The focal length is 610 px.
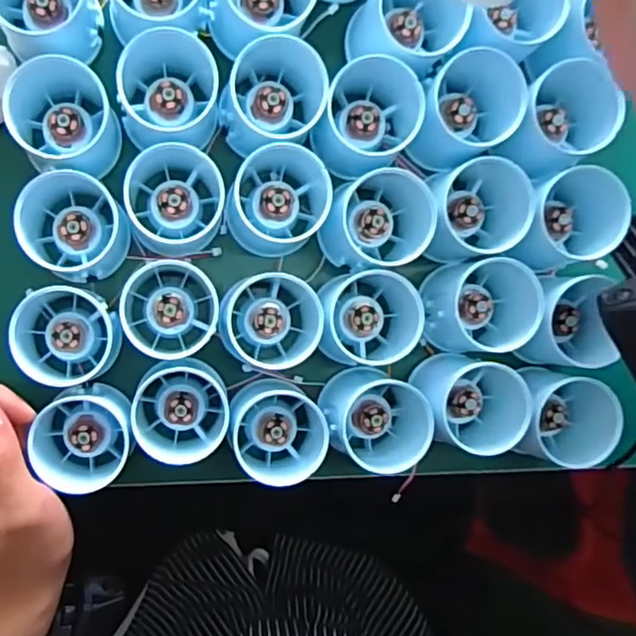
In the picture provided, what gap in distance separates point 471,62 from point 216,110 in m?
0.149

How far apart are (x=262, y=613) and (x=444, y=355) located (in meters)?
0.288

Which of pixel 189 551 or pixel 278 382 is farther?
pixel 189 551

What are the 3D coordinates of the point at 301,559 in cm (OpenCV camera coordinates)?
(-1.8, 23.2, 57.5)

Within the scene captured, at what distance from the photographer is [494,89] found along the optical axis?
1.239ft

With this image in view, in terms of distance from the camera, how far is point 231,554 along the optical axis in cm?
54.0

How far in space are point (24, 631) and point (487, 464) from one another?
0.951 ft

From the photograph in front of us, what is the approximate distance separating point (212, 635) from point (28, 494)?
29.5 cm

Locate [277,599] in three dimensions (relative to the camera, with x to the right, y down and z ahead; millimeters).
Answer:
(-37, 251, 530)

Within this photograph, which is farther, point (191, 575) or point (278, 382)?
point (191, 575)

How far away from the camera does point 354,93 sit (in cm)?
37.8

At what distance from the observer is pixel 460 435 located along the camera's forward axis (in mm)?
387

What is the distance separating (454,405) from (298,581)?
27.9 centimetres

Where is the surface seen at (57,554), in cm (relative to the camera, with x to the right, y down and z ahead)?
(-13.6, 12.3, 29.7)

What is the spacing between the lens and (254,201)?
35.2 cm

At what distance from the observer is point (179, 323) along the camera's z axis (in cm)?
34.0

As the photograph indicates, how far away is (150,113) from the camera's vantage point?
34.2 centimetres

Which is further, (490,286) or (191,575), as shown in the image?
(191,575)

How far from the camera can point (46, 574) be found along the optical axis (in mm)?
296

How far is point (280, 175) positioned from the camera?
370 mm

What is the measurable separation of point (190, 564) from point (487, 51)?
449 millimetres
